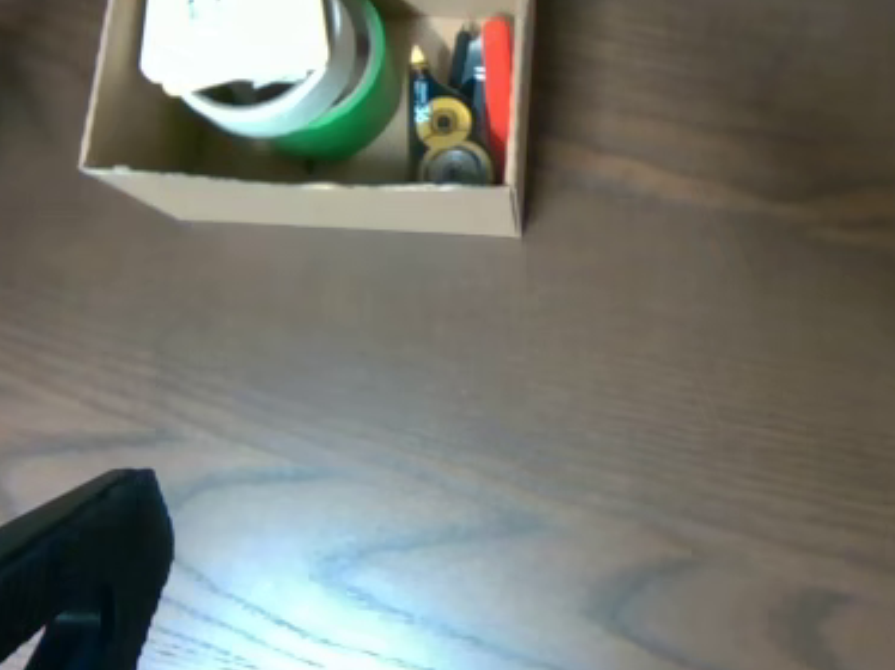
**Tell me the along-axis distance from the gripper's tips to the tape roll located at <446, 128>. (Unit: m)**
0.321 meters

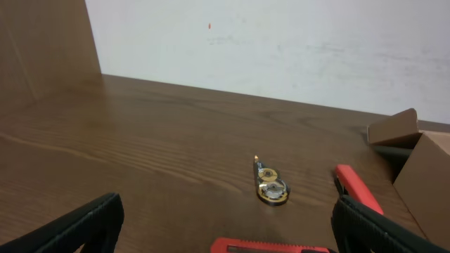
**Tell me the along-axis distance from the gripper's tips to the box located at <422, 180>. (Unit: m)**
0.165 meters

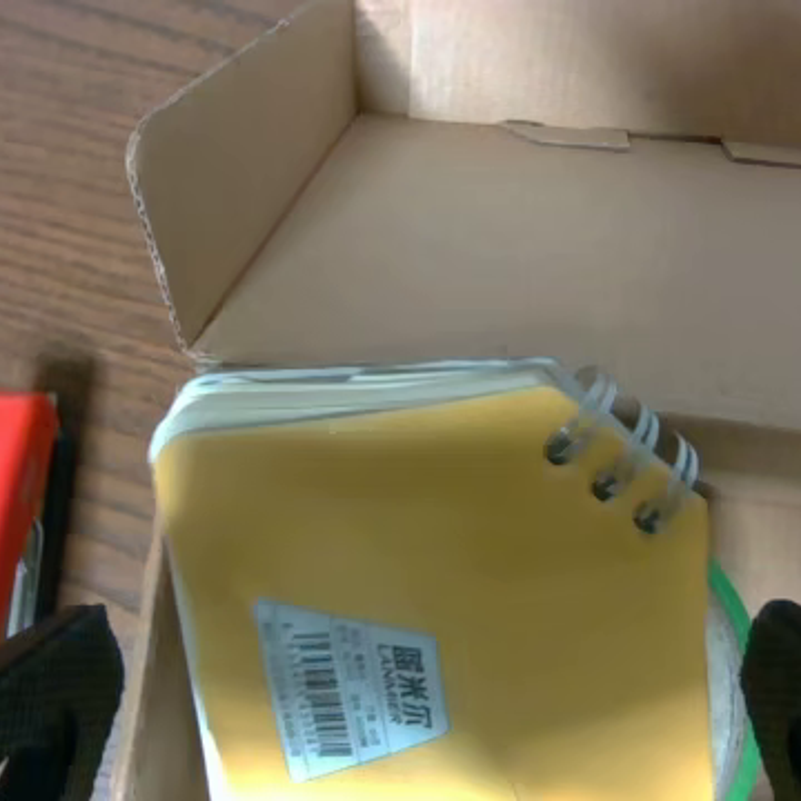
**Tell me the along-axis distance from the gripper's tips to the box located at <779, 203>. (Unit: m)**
0.113 meters

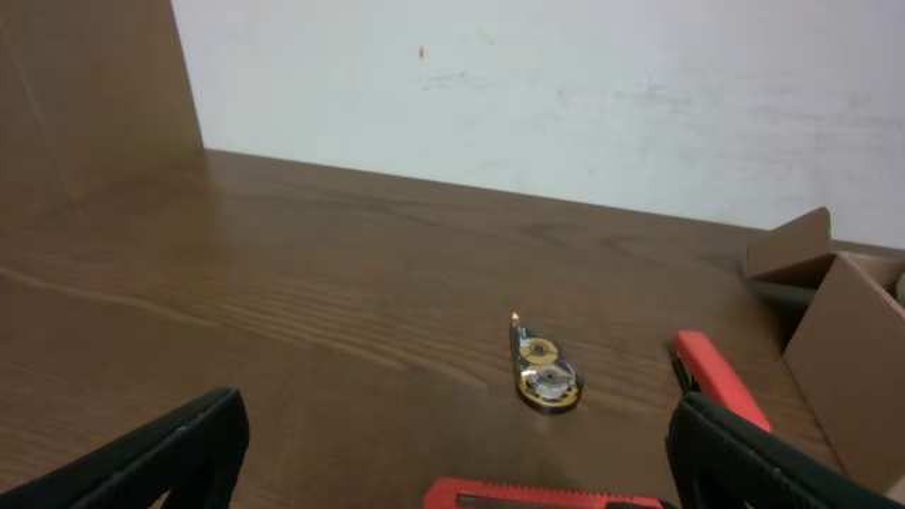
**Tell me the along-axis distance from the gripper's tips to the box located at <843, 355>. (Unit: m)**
0.171 meters

